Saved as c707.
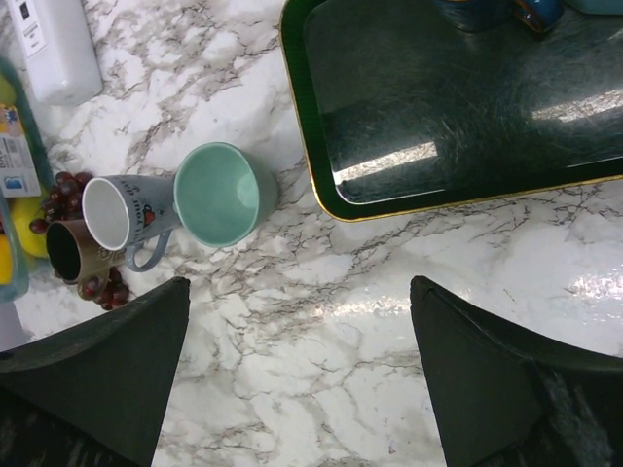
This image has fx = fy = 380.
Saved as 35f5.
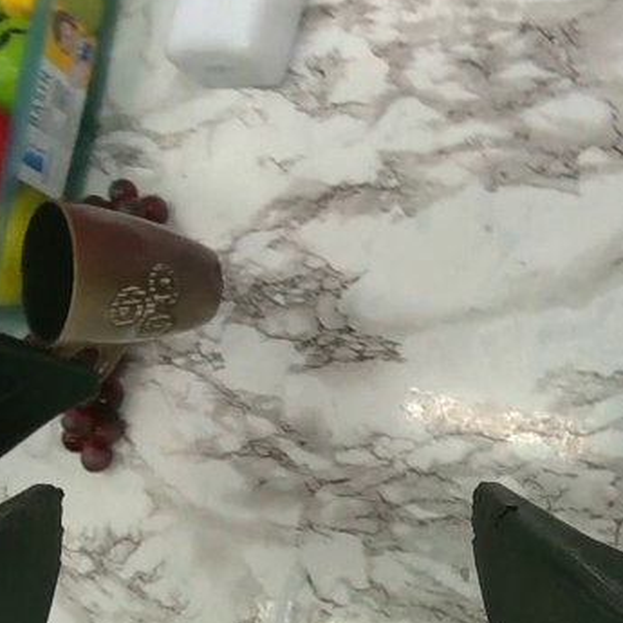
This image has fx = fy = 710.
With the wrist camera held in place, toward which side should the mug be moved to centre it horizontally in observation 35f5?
Right
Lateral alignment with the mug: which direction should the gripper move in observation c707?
Left
